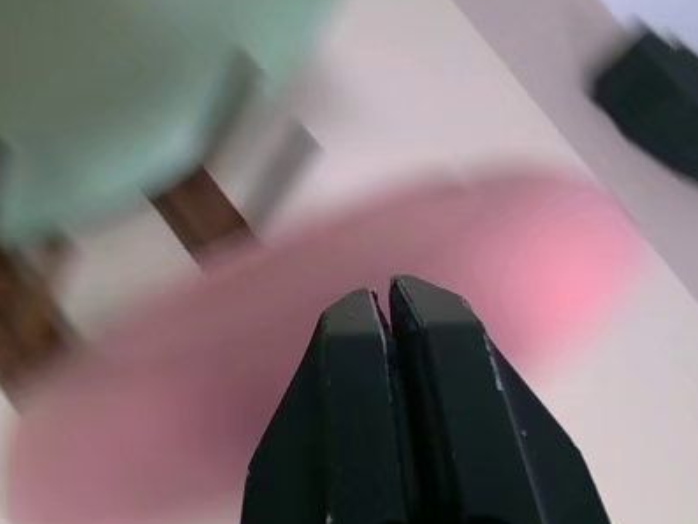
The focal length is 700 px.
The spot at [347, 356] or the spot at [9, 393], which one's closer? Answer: spot at [347, 356]
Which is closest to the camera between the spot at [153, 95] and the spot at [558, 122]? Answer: spot at [153, 95]
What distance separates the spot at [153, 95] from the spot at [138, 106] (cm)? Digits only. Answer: 0.8
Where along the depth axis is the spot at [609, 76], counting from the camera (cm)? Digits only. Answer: 52.1
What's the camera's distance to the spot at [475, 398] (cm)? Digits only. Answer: 6.7
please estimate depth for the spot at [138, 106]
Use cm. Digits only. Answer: 27.8
